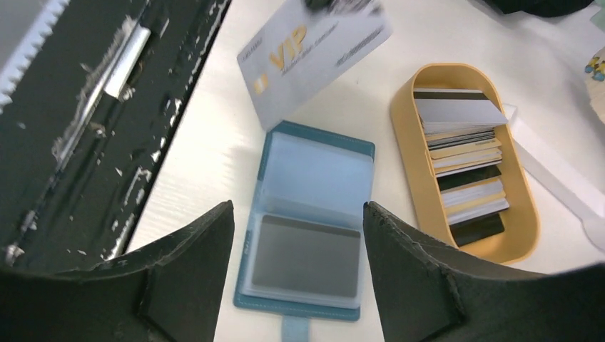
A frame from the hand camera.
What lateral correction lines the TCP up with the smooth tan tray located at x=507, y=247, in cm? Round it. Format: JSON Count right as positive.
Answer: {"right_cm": 19}
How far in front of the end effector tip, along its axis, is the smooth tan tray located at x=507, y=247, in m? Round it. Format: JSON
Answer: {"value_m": 0.04}
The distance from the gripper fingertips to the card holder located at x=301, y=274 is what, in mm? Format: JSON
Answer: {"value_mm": 112}
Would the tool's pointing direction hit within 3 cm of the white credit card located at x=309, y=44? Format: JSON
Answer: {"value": false}
